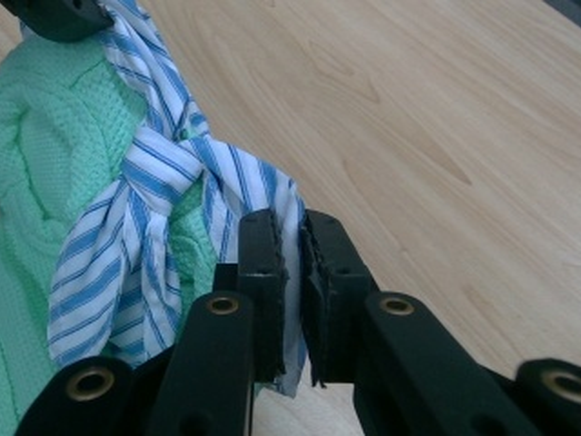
Operator: Estimate the distance that separates pixel (325, 342) and pixel (472, 329). Use centimetres. Number only.
Robot: 14.4
Operator: Pick the nearer of pixel (369, 195) and pixel (184, 280).
Robot: pixel (184, 280)
Operator: What's the depth of pixel (280, 375) in this frame? Use centimetres. Number only.
Robot: 8.7
Operator: Camera-to-pixel (507, 140) range? Use centimetres. Number only.
Robot: 25.0
Operator: Depth reading at pixel (325, 342)? Use centimetres. Number only.
Robot: 7.7
Operator: Using depth, how far is pixel (369, 195) from pixel (327, 253)? Use centimetres. Number only.
Robot: 13.8
